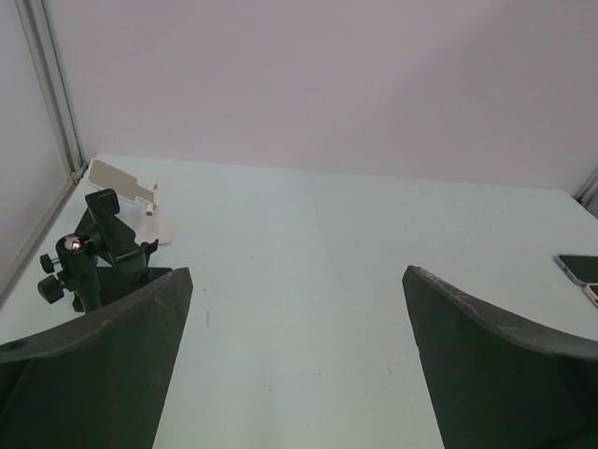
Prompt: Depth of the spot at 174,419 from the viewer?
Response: about 37.7 centimetres

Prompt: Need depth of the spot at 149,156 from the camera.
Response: about 73.3 centimetres

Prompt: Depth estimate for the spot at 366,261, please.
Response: about 60.6 centimetres

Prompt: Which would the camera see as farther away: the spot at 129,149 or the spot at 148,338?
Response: the spot at 129,149

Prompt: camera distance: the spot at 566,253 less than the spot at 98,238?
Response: no

